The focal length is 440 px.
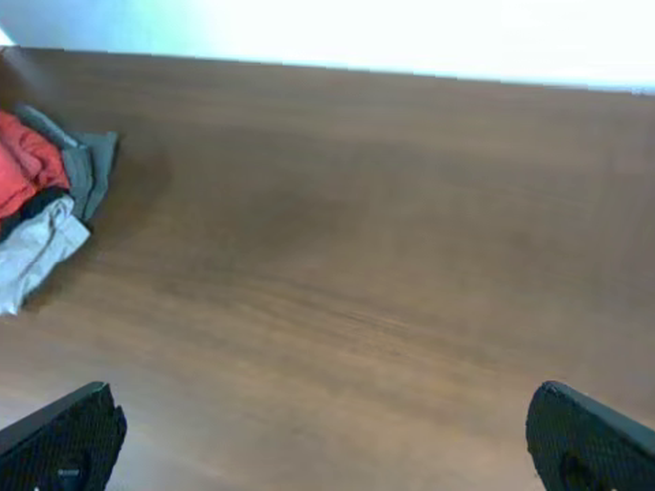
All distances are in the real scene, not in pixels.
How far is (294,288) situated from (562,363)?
0.288 meters

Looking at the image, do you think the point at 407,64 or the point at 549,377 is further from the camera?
the point at 407,64

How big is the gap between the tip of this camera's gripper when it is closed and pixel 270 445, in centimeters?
38.4

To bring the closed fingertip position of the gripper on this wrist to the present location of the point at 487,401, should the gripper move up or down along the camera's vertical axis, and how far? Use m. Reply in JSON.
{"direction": "down", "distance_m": 0.114}

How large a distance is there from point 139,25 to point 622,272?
80.7 centimetres

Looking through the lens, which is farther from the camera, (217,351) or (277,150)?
(277,150)

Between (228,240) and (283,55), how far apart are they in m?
0.343

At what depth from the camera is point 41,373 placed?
20.67 inches

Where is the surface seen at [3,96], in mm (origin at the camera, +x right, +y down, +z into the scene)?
(-625, -288, 837)

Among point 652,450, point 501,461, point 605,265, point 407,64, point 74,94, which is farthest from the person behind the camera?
point 74,94

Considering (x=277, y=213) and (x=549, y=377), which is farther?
(x=277, y=213)

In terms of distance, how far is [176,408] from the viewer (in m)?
0.474

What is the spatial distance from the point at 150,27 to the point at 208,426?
26.03 inches

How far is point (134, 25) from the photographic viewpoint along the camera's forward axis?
2.492 feet

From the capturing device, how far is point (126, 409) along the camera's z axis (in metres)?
0.484

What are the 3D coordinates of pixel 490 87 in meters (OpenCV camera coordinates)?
(0.227, -0.219, 0.615)

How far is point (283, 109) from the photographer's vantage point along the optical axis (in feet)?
2.194

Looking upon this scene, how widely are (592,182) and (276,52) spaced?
1.648ft

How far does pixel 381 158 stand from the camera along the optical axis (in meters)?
0.588

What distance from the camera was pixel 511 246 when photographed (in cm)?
49.4

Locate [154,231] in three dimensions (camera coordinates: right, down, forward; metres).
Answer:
(-0.235, -0.020, 0.600)

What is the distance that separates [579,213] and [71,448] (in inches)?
21.21

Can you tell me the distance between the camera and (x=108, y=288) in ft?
1.861

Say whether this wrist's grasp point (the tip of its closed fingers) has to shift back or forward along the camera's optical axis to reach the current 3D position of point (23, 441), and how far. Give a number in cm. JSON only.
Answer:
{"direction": "back", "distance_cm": 2.8}

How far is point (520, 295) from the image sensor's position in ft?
1.527

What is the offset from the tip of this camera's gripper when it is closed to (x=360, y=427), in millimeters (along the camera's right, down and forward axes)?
(34, 143, 336)

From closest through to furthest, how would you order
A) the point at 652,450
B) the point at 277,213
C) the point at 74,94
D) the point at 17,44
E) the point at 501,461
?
the point at 652,450, the point at 501,461, the point at 277,213, the point at 74,94, the point at 17,44
